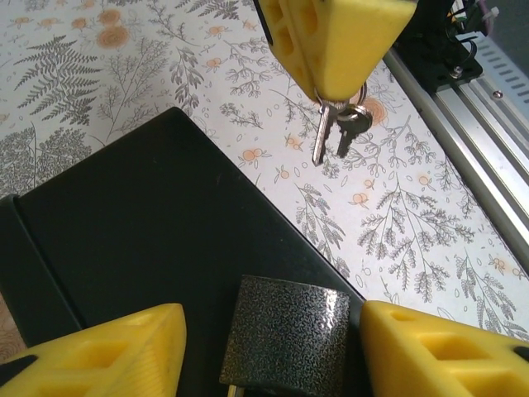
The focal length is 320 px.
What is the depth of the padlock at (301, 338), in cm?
8.3
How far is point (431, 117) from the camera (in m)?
0.35
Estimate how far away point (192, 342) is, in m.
0.09
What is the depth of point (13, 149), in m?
0.34
